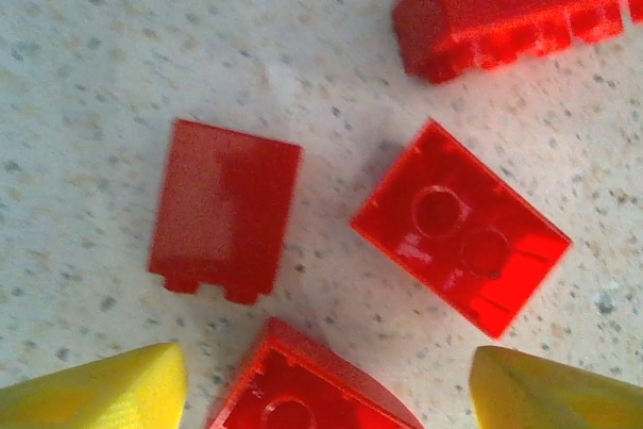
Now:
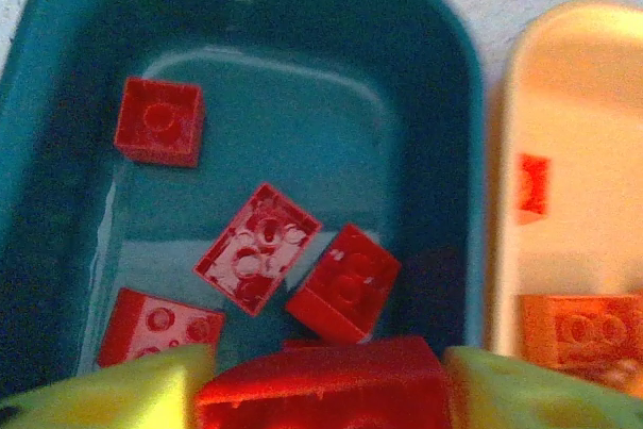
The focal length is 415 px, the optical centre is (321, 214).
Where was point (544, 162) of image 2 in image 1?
out of view
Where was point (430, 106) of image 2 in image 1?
out of view
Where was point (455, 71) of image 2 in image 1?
out of view
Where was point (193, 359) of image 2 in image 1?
on the gripper
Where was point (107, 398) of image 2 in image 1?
on the gripper
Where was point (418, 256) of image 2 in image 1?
out of view
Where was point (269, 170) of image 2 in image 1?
out of view
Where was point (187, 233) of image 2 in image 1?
out of view
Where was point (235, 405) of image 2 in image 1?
moved
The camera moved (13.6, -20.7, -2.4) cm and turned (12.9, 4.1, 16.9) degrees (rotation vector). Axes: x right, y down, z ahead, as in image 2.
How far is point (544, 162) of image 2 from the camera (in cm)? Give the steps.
Same point in image 1: out of view, so can't triangulate
Depth by eye ≈ 21.0 cm
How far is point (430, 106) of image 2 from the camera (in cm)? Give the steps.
Same point in image 1: out of view, so can't triangulate
Depth by eye ≈ 19.0 cm
